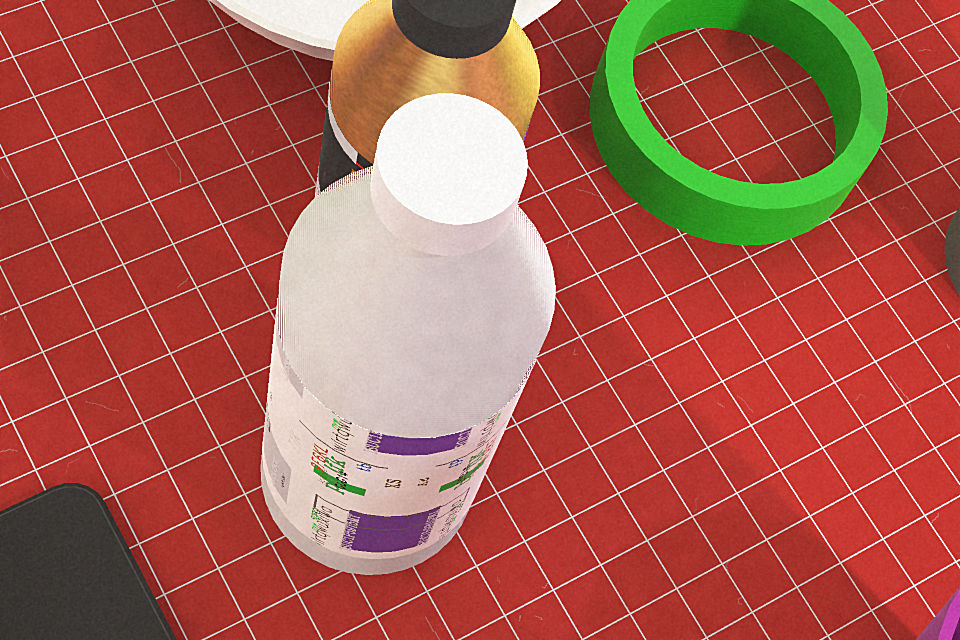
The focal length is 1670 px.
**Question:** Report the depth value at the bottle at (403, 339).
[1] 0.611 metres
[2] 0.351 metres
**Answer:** 2

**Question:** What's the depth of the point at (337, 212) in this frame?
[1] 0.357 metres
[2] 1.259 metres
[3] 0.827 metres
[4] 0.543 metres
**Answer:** 1

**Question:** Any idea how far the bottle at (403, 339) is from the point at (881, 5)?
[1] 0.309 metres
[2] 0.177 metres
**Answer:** 1

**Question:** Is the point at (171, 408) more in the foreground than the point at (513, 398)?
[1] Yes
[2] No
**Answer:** 2

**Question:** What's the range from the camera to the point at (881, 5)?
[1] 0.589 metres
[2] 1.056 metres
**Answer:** 1

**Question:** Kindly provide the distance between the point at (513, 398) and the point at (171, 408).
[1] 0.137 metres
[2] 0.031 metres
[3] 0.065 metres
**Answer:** 1

